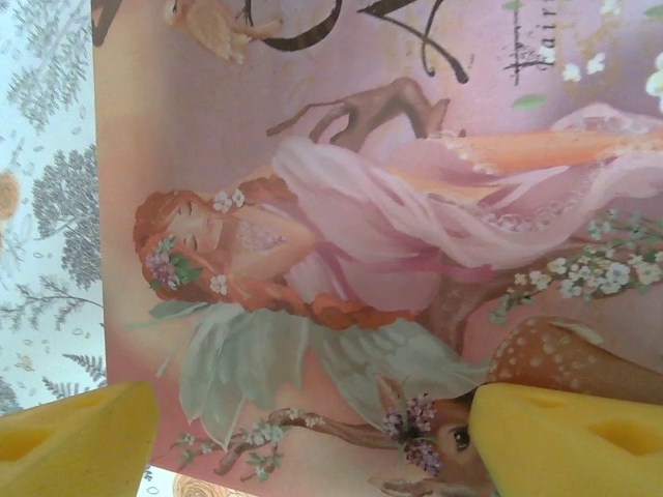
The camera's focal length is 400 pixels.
The range from the camera to the spot at pixel (x=604, y=214) is 7.3 cm.
Relative to the camera, the spot at pixel (x=589, y=193) sits at a depth of 7.3 cm.
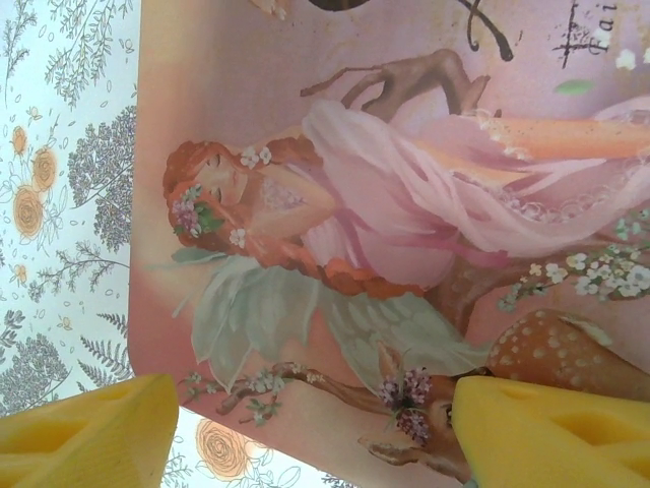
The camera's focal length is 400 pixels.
The range from the camera to the spot at pixel (x=265, y=132) is 10.6 cm.
Relative to the camera, the spot at pixel (x=64, y=118) sits at a depth of 28.0 cm.
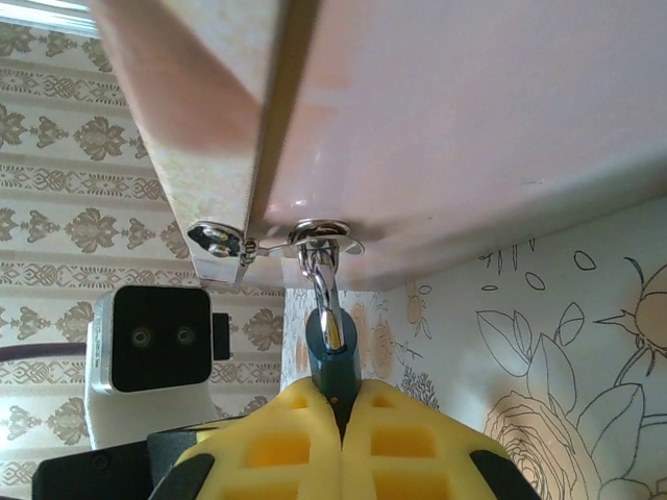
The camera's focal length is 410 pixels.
The range from the camera to the spot at pixel (x=184, y=155) is 5.8 cm.
Relative to the camera, the spot at pixel (x=257, y=470) sits at a depth of 5.9 cm.
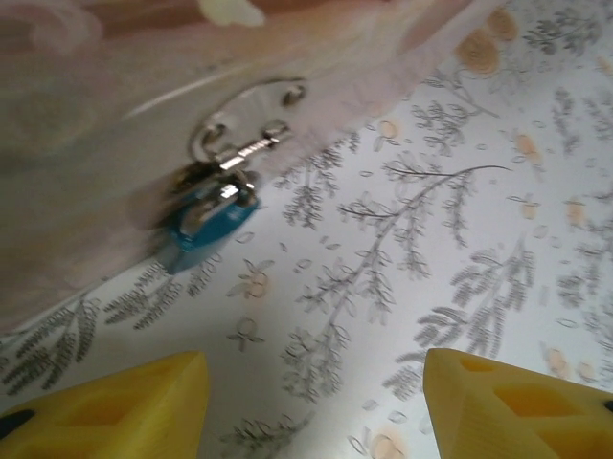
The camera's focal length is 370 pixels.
The range from the camera to the spot at pixel (x=223, y=387) is 11.5 cm.
Relative to the camera, the spot at pixel (x=385, y=116) sits at a depth of 17.3 cm.
